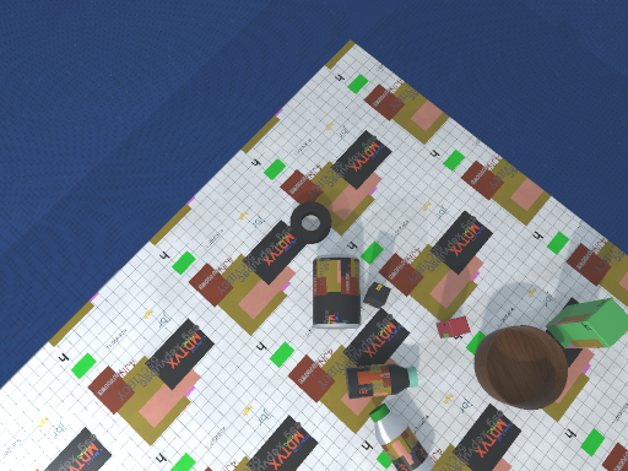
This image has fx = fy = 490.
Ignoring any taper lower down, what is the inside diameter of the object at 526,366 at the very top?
~11.8 cm.

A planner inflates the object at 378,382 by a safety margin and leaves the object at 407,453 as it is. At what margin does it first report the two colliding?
~1.1 cm.

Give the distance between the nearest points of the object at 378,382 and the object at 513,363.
~9.7 cm.

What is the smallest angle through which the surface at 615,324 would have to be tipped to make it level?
~0°.

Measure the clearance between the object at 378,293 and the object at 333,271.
~0.7 cm.

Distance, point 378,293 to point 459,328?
~12.7 cm.

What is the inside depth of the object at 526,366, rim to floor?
~5.9 cm.

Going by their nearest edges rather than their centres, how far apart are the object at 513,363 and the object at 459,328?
~3.7 cm.

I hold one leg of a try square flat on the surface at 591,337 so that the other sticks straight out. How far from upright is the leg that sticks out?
~89°.

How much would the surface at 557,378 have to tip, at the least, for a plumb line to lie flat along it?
~1°.

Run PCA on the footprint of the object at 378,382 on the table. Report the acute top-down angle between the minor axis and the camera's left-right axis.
~84°.

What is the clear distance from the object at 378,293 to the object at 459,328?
~9.4 cm.

